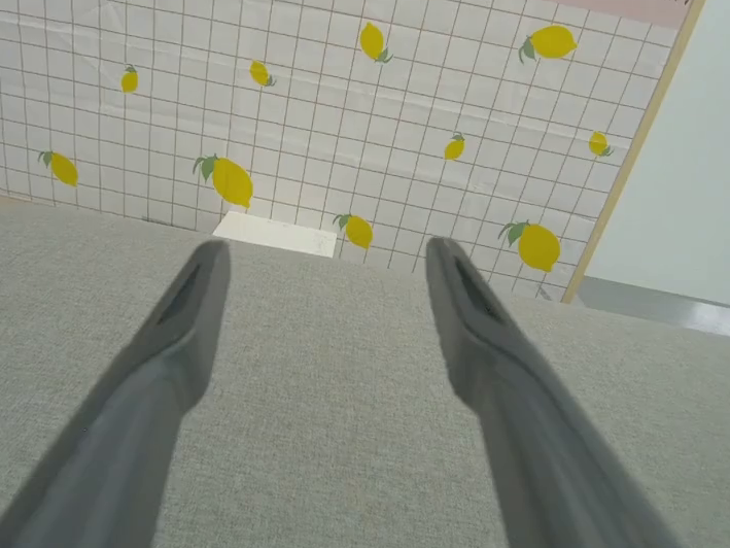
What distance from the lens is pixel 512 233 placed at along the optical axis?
0.96m

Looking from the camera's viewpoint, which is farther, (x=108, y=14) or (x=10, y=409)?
(x=108, y=14)

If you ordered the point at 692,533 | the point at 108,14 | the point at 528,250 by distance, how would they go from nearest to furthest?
1. the point at 692,533
2. the point at 108,14
3. the point at 528,250

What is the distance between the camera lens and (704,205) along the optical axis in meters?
1.12

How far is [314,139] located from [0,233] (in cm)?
57.4

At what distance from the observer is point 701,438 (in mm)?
347

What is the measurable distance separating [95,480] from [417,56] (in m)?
0.85

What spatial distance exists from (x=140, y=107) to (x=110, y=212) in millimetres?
234

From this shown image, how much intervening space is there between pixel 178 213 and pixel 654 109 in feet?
2.82

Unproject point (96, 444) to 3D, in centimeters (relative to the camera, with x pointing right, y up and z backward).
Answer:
(-3.5, -2.3, -6.5)

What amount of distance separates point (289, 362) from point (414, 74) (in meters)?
0.65

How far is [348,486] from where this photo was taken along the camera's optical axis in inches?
10.07

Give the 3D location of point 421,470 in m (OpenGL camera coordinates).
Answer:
(0.028, -0.100, -0.275)

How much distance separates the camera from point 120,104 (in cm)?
85.2

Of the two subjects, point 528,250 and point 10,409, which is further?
point 528,250

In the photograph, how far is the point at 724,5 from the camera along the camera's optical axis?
3.007 ft

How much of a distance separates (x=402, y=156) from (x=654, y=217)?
1.986 ft

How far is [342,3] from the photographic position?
766 mm

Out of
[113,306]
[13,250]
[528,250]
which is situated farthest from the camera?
[528,250]

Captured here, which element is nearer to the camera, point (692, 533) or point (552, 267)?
point (692, 533)

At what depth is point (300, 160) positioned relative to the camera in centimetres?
90.1

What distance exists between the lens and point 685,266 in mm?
1192

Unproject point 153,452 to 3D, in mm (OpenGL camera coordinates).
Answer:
(-31, -26, -73)
